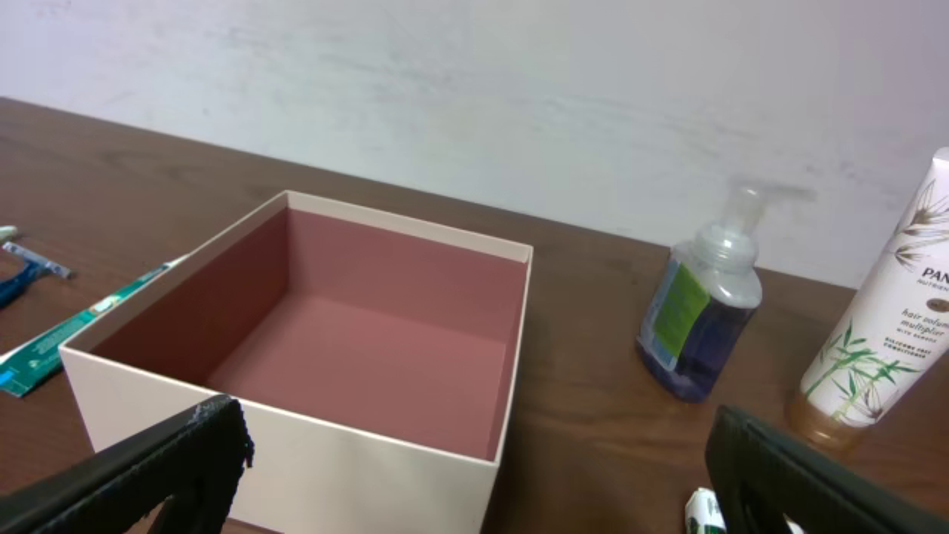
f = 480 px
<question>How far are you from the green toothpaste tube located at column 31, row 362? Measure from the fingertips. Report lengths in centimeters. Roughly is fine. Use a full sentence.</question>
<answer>Right now, the green toothpaste tube located at column 31, row 362 is 32 cm from the gripper tips.</answer>
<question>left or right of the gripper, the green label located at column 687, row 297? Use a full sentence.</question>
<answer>To line up with the green label located at column 687, row 297, the gripper must shift right.</answer>
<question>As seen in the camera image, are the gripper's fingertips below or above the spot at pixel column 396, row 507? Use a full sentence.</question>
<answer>The gripper's fingertips appear above the spot at pixel column 396, row 507 in the camera image.</answer>
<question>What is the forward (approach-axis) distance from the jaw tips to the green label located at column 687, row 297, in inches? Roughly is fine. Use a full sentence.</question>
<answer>The forward offset of the green label located at column 687, row 297 from the gripper's fingertips along the approach axis is 9 in.</answer>
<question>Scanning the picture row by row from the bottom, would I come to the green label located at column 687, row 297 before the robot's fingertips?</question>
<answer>No.</answer>
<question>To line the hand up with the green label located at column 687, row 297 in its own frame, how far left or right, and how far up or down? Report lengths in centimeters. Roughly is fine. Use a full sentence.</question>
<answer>The in-plane displacement from the gripper axis to the green label located at column 687, row 297 amounts to 15 cm right and 9 cm down.</answer>
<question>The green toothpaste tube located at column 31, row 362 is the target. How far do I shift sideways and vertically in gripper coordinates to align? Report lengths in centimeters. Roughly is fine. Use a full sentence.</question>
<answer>In the gripper's frame, pointing the fingers straight at the green toothpaste tube located at column 31, row 362 calls for a shift of 26 cm left and 10 cm down.</answer>
